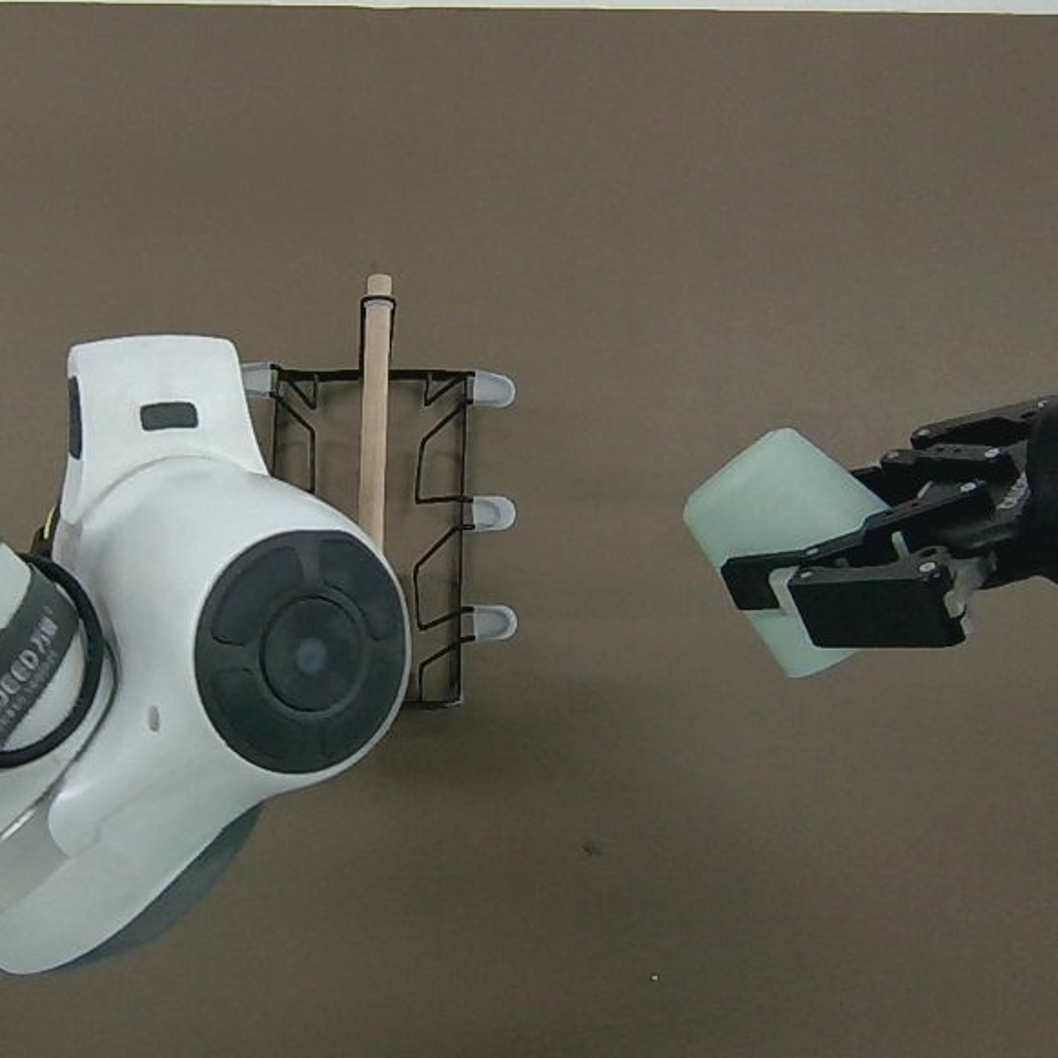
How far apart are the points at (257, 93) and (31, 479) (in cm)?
31.9
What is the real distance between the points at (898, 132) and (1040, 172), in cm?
10.4
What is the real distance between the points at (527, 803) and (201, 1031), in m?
0.261
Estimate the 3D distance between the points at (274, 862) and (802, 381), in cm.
49.3
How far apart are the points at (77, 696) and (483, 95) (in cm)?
66.3
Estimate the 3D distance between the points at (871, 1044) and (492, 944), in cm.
25.5
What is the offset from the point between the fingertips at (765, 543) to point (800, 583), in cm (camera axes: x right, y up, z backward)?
-1.3, -1.4, 7.7
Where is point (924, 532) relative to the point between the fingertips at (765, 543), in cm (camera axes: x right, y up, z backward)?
2.8, 0.5, 8.6
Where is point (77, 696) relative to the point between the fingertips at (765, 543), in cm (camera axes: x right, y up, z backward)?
-25.5, -4.3, 16.6
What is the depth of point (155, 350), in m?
0.473
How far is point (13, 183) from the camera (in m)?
0.887
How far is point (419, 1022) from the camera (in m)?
0.817
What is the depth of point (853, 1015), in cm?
81.9
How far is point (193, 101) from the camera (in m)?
0.894
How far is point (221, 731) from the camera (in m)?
0.343
